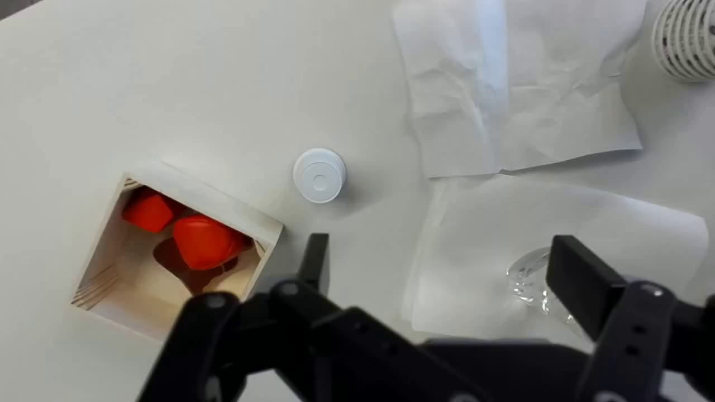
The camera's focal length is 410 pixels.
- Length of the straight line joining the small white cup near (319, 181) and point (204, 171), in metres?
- 0.120 metres
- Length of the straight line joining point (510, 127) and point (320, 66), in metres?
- 0.188 metres
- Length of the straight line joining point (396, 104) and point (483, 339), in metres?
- 0.265 metres
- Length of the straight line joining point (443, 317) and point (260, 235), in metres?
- 0.213 metres
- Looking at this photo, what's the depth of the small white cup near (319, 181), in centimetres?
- 35.0 centimetres
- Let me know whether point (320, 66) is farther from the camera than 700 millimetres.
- no
